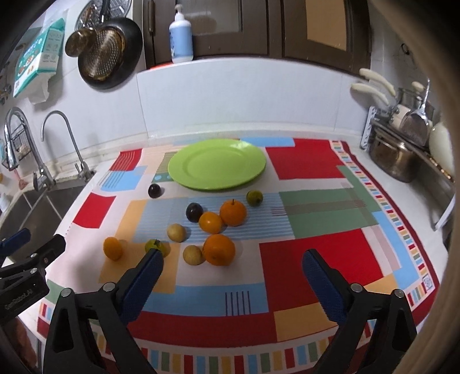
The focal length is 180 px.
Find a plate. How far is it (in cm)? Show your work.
Position in the image: (213, 164)
Edges: (168, 164), (265, 164)
Size in the image = 265 − 168 = 97 px
Actual size ≈ 21.4 cm
Distance from the camera = focal length × actual size ÷ size in the image = 180 × 21.4 ÷ 97 = 39.7 cm
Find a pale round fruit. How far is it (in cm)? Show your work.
Position in the image: (192, 255)
Edges: (188, 245), (196, 265)
Size in the image = √((196 − 188)² + (265 − 245)²) = 22 px
Actual size ≈ 2.7 cm
Distance from the camera = focal length × actual size ÷ size in the image = 180 × 2.7 ÷ 22 = 22.1 cm
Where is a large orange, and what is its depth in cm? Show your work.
Position in the image: (218, 247)
Edges: (202, 249), (235, 249)
Size in the image = 235 − 202 = 33 px
Actual size ≈ 3.9 cm
Distance from the camera = focal length × actual size ÷ size in the image = 180 × 3.9 ÷ 33 = 21.3 cm
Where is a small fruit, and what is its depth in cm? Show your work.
Position in the image: (232, 212)
Edges: (223, 203), (242, 222)
Size in the image = √((242 − 223)² + (222 − 203)²) = 27 px
Actual size ≈ 3.9 cm
Distance from the camera = focal length × actual size ÷ size in the image = 180 × 3.9 ÷ 27 = 26.0 cm
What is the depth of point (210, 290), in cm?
19.1
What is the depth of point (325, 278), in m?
0.074
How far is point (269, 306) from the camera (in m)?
0.173
